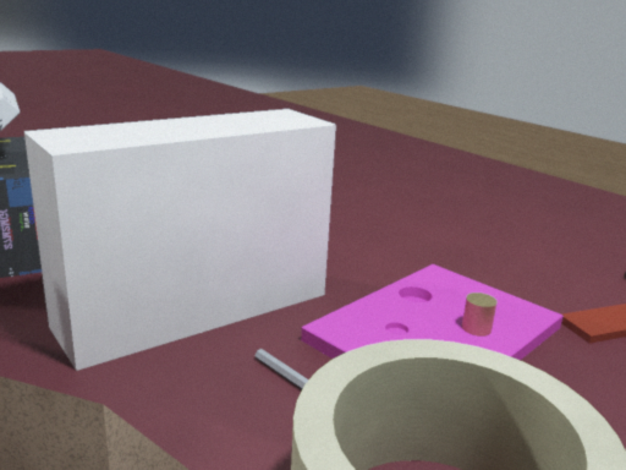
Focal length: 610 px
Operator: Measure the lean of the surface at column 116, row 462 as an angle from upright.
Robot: About 0°.
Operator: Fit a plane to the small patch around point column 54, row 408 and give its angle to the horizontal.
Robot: About 90°.
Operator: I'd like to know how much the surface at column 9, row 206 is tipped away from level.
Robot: About 90°.
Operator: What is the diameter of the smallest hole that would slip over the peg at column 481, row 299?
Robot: About 1.6 centimetres.
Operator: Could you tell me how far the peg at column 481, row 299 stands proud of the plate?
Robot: About 1.7 centimetres.
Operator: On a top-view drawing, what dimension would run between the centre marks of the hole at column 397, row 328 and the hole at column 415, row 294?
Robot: About 4.3 centimetres.
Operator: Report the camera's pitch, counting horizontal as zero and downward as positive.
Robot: About 22°.
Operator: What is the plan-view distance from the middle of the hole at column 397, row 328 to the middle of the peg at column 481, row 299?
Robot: About 4.3 centimetres.
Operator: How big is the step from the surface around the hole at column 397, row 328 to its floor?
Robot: About 0.3 centimetres.
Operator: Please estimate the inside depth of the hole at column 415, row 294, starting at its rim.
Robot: About 0.7 centimetres.
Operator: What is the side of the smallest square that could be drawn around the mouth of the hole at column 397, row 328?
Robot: About 1.2 centimetres.
